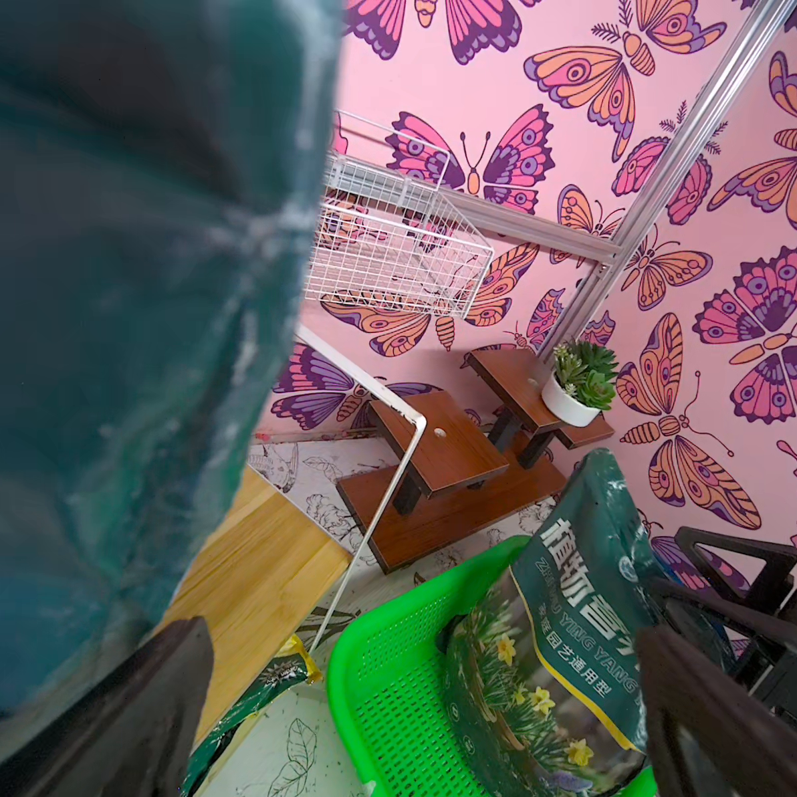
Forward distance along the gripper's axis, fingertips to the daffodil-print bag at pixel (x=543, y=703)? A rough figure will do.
~17 centimeters
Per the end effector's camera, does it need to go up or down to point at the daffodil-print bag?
Down
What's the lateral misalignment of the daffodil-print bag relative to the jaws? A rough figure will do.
Right by 11 centimeters
